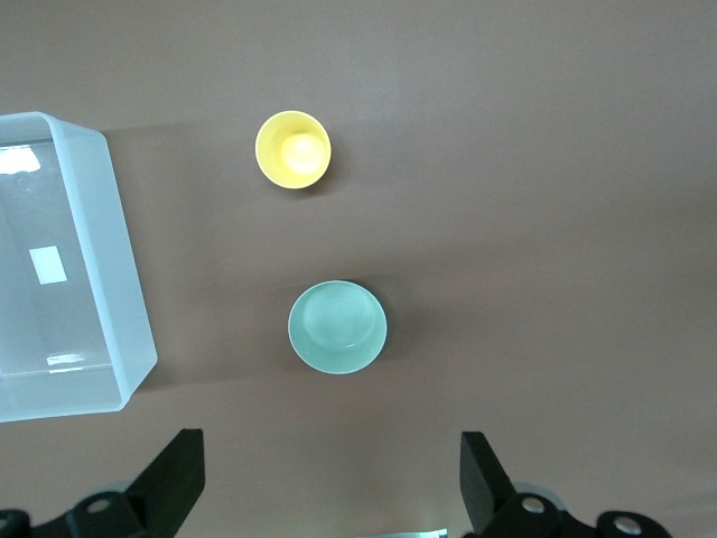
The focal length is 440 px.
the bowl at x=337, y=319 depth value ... 0.568 meters.
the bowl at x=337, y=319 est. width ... 0.124 meters.
